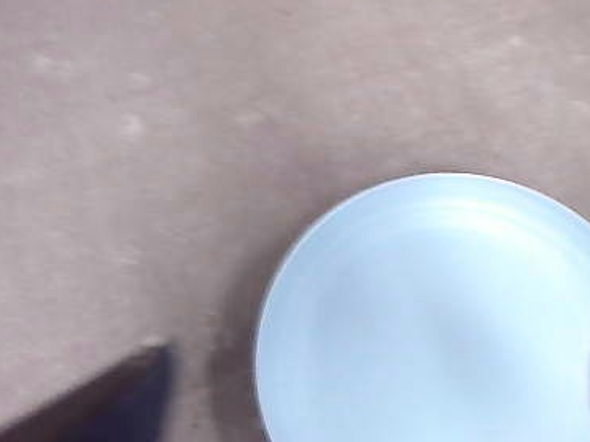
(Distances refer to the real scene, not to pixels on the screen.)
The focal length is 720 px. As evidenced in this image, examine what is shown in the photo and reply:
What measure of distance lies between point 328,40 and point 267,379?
242 mm

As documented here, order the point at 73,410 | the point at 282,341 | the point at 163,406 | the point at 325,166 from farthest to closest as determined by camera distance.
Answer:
the point at 325,166
the point at 282,341
the point at 163,406
the point at 73,410

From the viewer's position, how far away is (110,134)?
46.6 cm

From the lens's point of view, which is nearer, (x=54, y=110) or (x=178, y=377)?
(x=178, y=377)

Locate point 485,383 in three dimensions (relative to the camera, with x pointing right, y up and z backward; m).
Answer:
(0.097, -0.084, -0.361)

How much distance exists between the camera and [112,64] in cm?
49.4

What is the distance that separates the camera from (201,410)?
37.4cm

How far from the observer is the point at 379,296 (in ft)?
1.28

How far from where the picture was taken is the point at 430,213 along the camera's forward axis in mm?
402

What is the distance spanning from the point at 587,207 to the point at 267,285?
19.3 centimetres

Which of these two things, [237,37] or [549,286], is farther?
[237,37]

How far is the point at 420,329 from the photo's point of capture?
37.9 centimetres

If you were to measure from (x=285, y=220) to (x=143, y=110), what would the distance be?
0.402 ft

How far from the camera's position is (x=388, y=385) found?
0.37 m

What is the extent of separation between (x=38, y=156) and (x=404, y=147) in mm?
221

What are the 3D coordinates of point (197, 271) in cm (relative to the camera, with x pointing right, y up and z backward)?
(-5.3, -2.8, -41.4)

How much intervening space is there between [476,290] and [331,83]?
172 millimetres

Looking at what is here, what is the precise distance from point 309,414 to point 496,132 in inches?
8.25

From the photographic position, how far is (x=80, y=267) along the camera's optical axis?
0.42m

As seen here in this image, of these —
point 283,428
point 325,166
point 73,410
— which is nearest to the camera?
point 73,410

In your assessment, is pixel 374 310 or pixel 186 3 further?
pixel 186 3

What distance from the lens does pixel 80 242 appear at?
429mm

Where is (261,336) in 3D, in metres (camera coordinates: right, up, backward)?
(-0.016, -0.058, -0.366)
